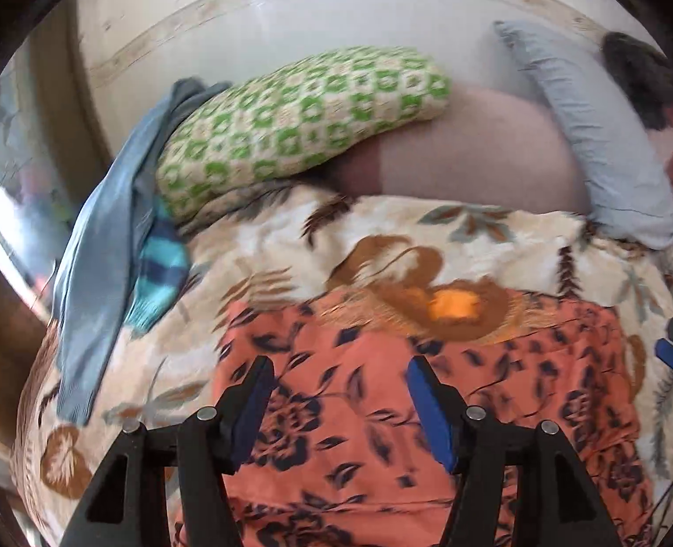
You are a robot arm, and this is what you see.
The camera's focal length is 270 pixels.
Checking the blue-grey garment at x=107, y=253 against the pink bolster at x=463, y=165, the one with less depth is the blue-grey garment.
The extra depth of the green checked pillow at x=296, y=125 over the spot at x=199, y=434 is 28.7 centimetres.
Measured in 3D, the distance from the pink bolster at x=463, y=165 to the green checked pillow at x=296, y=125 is 29.0 centimetres.
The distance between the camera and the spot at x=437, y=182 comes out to 44.0 centimetres.
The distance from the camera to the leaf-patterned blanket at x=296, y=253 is 35.2 centimetres.
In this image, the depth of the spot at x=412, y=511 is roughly 13.6 centimetres.
